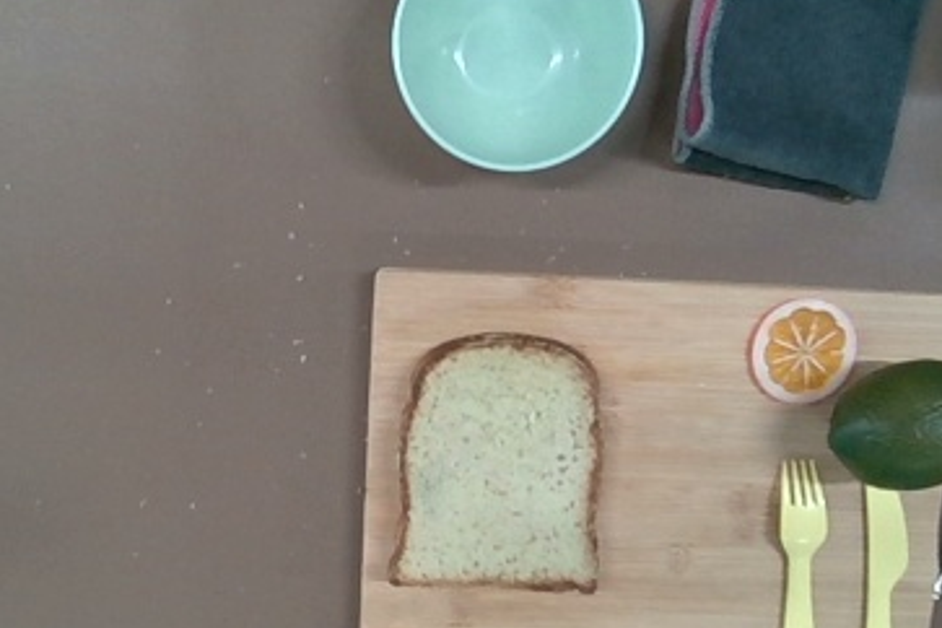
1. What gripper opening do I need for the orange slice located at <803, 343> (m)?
0.056 meters.
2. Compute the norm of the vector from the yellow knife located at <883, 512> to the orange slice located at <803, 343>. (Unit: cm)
10.8 centimeters.
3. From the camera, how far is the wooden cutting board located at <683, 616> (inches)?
22.6 inches.
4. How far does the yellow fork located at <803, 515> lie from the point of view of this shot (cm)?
54.9 centimeters.
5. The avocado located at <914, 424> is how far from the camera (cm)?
49.3 centimeters.
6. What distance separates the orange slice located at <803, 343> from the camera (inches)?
21.2 inches.
